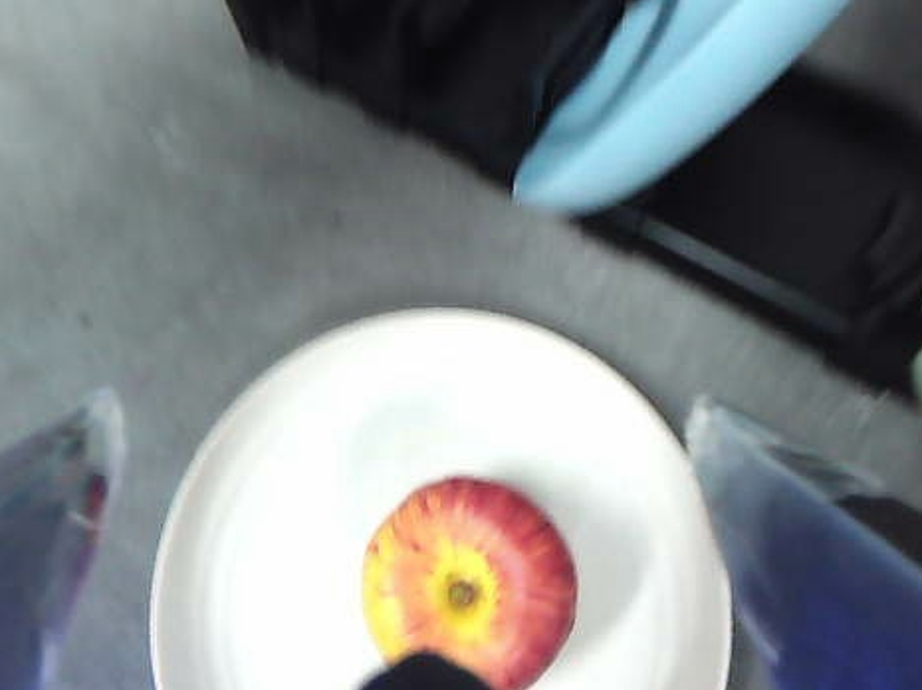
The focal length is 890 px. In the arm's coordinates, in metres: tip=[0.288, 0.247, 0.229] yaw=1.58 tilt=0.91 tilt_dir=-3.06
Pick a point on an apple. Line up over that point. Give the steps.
Apple: at (468, 581)
Spot straight below the gripper: (452, 605)
Gap right in the image ≈ 0.005 m
Gap up in the image ≈ 0.007 m
Image right, in the arm's axes = (cos(yaw), sin(yaw)) = (cos(1.58), sin(1.58)) = (-0.009, 1.000)
Image up, in the arm's axes = (-sin(yaw), cos(yaw)) = (-1.000, -0.009)
Move = gap right × image right + gap up × image up = 0.005 × (-0.009, 1.000) + 0.007 × (-1.000, -0.009) = (-0.007, 0.005) m
Goal = tip + move = (0.288, 0.247) + (-0.007, 0.005) = (0.281, 0.252) m
Distance to move = √((-0.007)² + 0.005²) = 0.009 m
Lined up before the move (within 0.02 m)? 0.009 < 0.02, so yes
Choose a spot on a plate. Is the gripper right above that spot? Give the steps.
Plate: at (278, 554)
Spot straight below the gripper: (452, 605)
Gap right in the image ≈ -0.068 m
Gap up in the image ≈ 0.028 m
Image right, in the arm's axes = (cos(yaw), sin(yaw)) = (cos(1.58), sin(1.58)) = (-0.009, 1.000)
Image up, in the arm's axes = (-sin(yaw), cos(yaw)) = (-1.000, -0.009)
Move = gap right × image right + gap up × image up = -0.068 × (-0.009, 1.000) + 0.028 × (-1.000, -0.009) = (-0.027, -0.068) m
Goal = tip + move = (0.288, 0.247) + (-0.027, -0.068) = (0.261, 0.179) m
Distance to move = √((-0.027)² + (-0.068)²) = 0.073 m
Lined up (within 0.02 m)? 0.073 ≥ 0.02, so no
